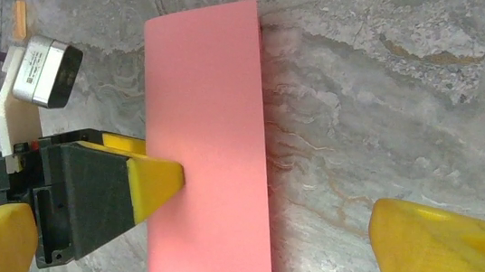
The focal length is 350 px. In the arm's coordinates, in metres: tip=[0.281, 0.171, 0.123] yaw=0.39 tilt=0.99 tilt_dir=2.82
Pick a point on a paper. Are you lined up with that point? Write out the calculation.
Paper: at (206, 157)
Where the gripper would land if lowered straight down: (376, 178)
Error right in the picture ≈ -0.083 m
Error up in the picture ≈ 0.008 m
Picture right, in the arm's axes = (cos(yaw), sin(yaw)) = (cos(0.39), sin(0.39)) = (0.925, 0.380)
Picture up, in the arm's axes = (-sin(yaw), cos(yaw)) = (-0.380, 0.925)
Move = error right × picture right + error up × picture up = -0.083 × (0.925, 0.380) + 0.008 × (-0.380, 0.925) = (-0.080, -0.024) m
Target = tip + move = (0.281, 0.171) + (-0.080, -0.024) = (0.201, 0.147) m
Distance to move = √((-0.080)² + (-0.024)²) = 0.084 m
Lined up (within 0.02 m)? 0.084 ≥ 0.02, so no
